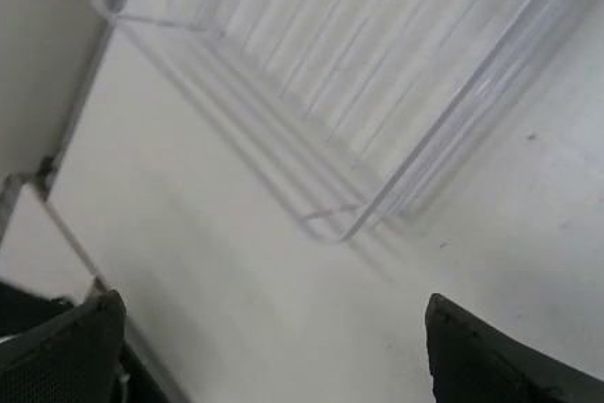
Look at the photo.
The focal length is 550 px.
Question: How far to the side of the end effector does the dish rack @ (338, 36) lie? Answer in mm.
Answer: Compared with the fingertips, the dish rack @ (338, 36) sits off to the side by 37 millimetres right.

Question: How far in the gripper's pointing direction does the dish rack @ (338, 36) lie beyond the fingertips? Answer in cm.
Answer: The fingertips would draw even with the dish rack @ (338, 36) after a forward move of 31.9 centimetres.

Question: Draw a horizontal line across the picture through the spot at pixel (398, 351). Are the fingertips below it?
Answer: No.

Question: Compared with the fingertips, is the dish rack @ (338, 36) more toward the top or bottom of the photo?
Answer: The dish rack @ (338, 36) is closer to the top edge than the fingertips.

